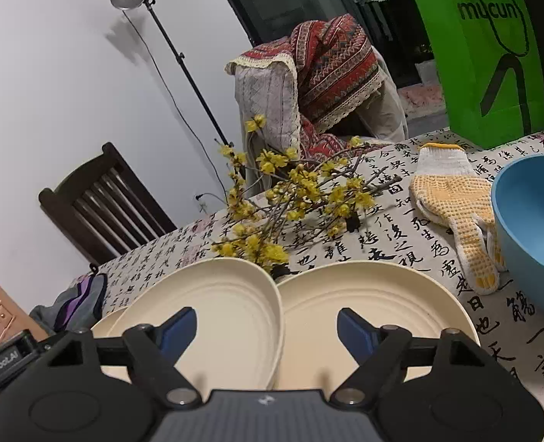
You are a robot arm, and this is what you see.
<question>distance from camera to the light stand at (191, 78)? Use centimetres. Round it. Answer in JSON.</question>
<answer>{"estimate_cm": 133}</answer>
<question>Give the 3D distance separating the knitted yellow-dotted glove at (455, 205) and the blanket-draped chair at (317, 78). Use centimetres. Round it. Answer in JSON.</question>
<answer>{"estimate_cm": 68}</answer>
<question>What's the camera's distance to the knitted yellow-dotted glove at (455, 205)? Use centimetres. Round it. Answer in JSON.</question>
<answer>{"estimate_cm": 24}</answer>
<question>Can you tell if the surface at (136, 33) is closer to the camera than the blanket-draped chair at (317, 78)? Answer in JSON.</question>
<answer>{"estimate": false}</answer>
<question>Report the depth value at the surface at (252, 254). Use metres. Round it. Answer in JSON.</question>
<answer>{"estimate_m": 0.29}</answer>
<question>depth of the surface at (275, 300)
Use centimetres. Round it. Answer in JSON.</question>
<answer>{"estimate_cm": 20}</answer>
